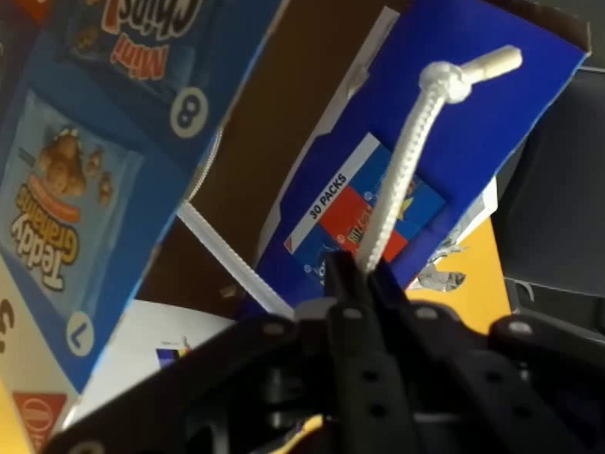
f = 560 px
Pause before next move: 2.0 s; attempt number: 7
How far from the camera would you say the blue inner wall at pixel (x=451, y=140) is?
268 millimetres.

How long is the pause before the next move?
The pause before the next move is 2.0 s.

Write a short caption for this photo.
A black gripper reaches in beside a colourful snack box with a white cord.

how far is it point (x=62, y=348) to the blue inner wall at pixel (x=451, y=140)
189 millimetres.

How far back from the lens is the box at pixel (x=130, y=187)?
168 millimetres.

If you stretched a string from point (x=93, y=33) straight to the box at pixel (x=130, y=187), how long would it be?
63 millimetres.

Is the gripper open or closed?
Mostly closed

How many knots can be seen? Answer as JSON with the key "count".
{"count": 1}

